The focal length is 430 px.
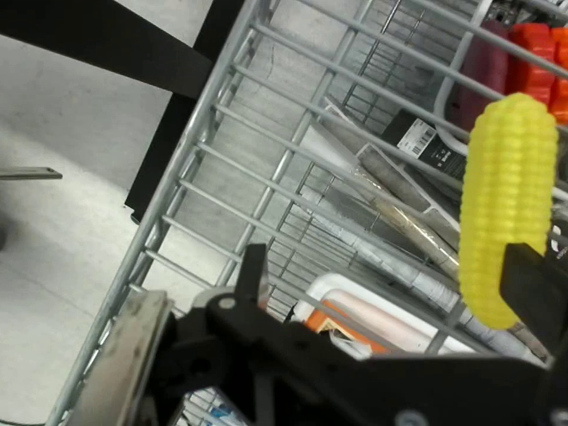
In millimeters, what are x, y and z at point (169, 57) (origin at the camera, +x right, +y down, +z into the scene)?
(-173, -237, 676)

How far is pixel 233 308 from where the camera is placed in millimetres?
115

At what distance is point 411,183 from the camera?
688 millimetres

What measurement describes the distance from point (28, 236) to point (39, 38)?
758 millimetres

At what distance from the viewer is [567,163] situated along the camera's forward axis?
0.566 meters

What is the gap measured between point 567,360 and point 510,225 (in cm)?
8.3

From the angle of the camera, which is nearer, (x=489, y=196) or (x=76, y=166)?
(x=489, y=196)

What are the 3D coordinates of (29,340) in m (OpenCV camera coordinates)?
(-0.624, 0.315, 1.113)

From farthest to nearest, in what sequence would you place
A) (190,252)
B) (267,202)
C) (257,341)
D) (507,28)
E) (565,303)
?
(190,252), (507,28), (267,202), (565,303), (257,341)

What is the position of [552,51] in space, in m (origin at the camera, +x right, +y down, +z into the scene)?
(0.304, -0.183, 0.473)

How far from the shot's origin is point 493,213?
0.525 ft

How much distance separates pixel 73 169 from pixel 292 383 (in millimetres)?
1059

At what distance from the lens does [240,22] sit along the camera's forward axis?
0.656 ft

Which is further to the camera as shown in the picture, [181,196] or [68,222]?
[68,222]

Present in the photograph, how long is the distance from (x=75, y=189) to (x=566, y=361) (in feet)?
3.568

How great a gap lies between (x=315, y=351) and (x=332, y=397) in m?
0.014

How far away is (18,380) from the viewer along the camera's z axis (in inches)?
44.91

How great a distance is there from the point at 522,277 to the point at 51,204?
1095mm

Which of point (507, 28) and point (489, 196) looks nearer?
point (489, 196)

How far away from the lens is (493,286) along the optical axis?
16.3 cm

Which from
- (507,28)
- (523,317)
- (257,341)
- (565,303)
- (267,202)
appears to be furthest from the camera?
(507,28)

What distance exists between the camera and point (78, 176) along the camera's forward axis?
3.352 ft

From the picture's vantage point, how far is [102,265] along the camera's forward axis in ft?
3.407
